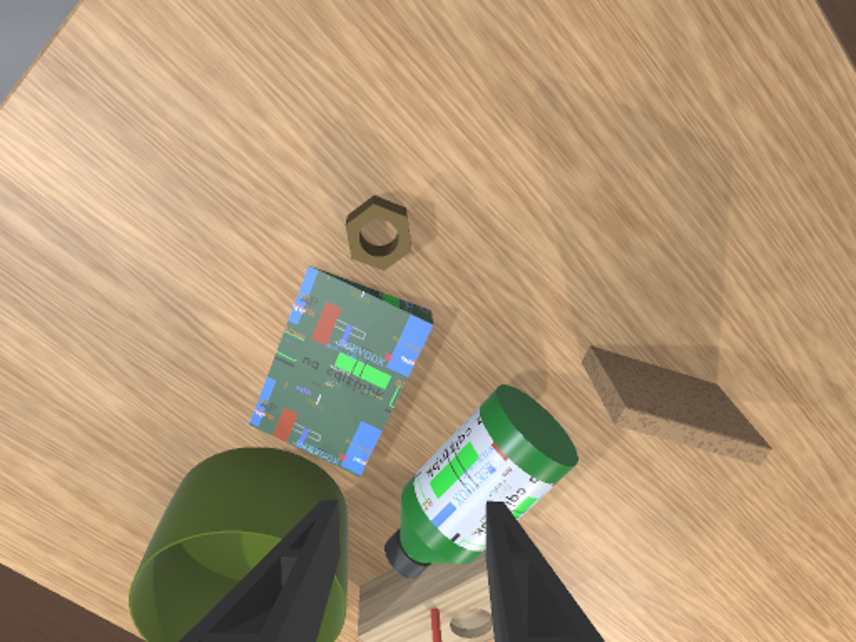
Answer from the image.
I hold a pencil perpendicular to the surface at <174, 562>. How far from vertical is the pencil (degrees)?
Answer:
86°
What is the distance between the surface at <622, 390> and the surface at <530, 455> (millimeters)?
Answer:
61mm
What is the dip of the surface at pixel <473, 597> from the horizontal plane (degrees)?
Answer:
0°
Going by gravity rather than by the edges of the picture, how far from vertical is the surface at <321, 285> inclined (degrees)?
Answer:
76°
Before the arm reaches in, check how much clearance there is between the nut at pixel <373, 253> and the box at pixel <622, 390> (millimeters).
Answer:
128mm
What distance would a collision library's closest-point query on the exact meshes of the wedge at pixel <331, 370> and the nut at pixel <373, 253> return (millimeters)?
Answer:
19mm
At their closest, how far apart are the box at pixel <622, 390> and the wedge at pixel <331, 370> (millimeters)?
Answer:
100mm
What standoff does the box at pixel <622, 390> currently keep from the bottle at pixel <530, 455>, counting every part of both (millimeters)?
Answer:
37mm
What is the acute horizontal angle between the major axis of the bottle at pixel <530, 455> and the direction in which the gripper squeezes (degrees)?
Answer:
51°
